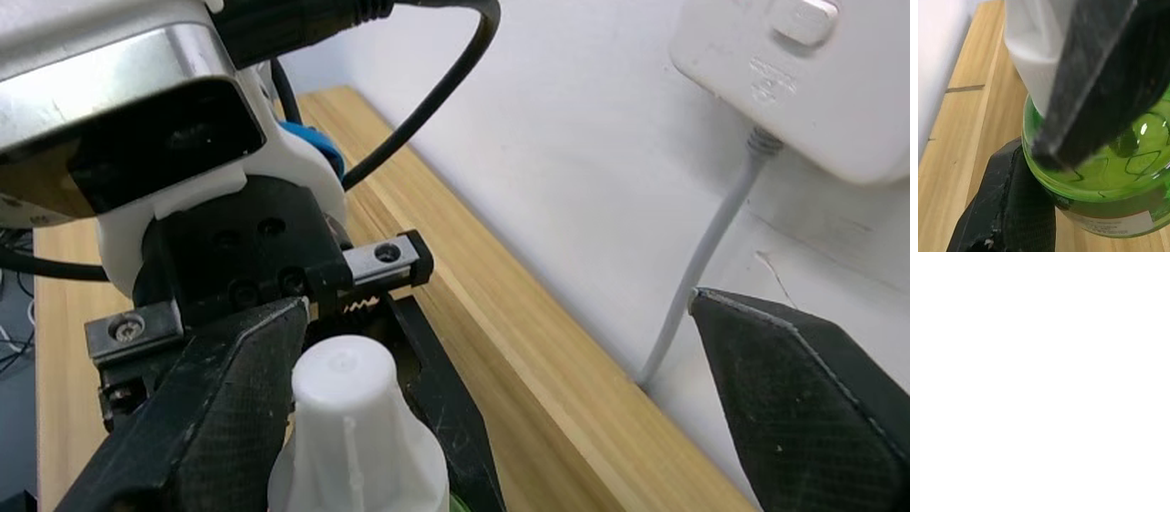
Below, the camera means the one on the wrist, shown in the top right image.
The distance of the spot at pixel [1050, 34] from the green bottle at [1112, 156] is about 2.8 centimeters.
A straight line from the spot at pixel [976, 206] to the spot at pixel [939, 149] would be 29.6 centimeters long.
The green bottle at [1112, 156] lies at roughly 7.3 centimeters from the camera.
